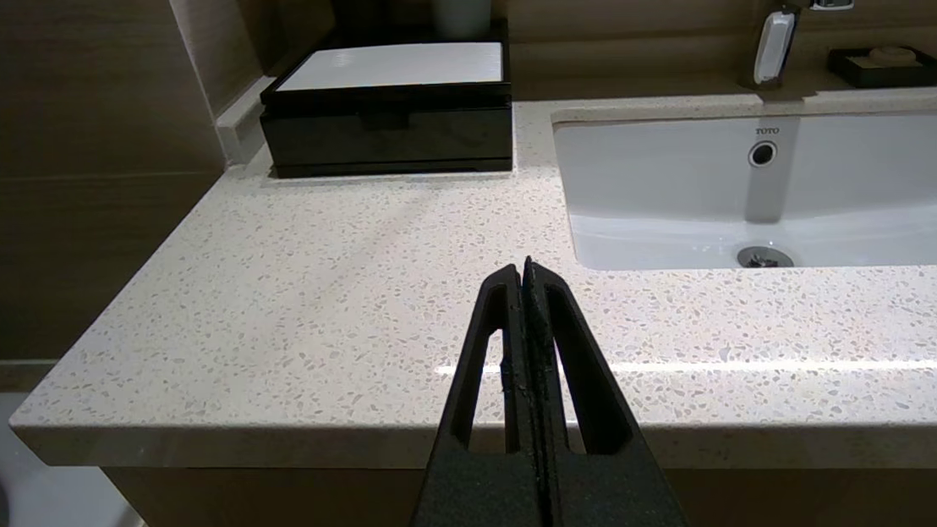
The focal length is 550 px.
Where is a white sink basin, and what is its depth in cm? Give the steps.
Position in the image: (884, 189)
Edge pixels: (785, 117), (789, 256)
Apparent span = sqrt((789 - 785)^2 + (256 - 117)^2) = 139 px
Physical span ≈ 15.4 cm
Distance from the camera = focal length * physical span / apparent span = 550 * 15.4 / 139 = 60.9 cm
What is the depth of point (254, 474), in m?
0.31
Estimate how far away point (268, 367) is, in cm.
31.4
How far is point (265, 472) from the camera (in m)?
0.31
